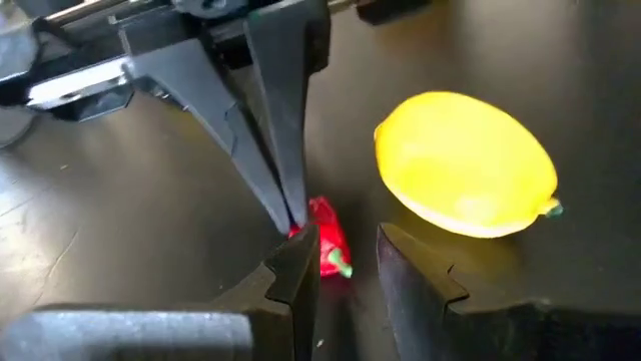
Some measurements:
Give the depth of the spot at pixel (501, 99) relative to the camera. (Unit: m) Its depth is about 0.177 m.
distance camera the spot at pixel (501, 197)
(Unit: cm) Roughly 10.7 cm.
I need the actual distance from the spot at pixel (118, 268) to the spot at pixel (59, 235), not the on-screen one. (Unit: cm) roughly 6.0 cm
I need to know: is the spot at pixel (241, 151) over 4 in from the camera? yes
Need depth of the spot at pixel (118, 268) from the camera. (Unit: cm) I'd estimate 16.8 cm.
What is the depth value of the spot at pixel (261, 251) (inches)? Roughly 6.1 in.
